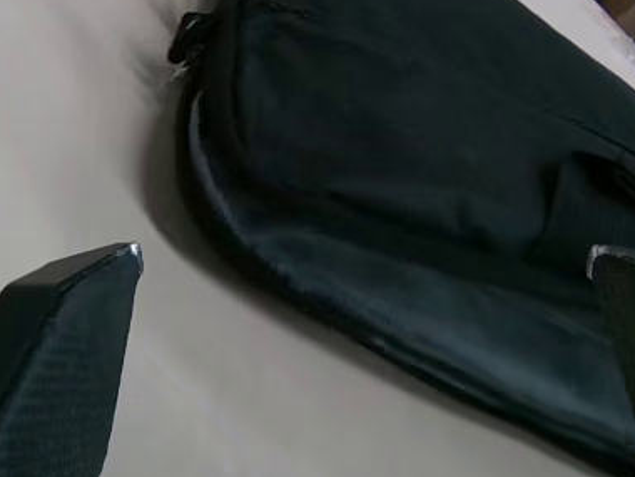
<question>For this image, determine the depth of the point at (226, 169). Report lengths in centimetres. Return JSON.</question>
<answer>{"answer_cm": 20.0}</answer>
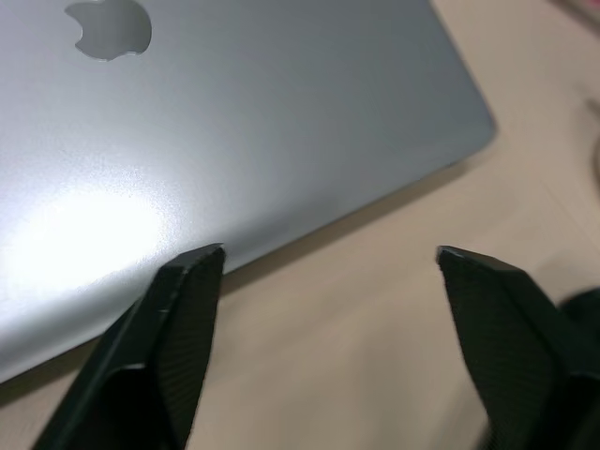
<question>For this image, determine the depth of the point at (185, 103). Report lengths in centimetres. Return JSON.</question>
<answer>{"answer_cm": 13.1}</answer>
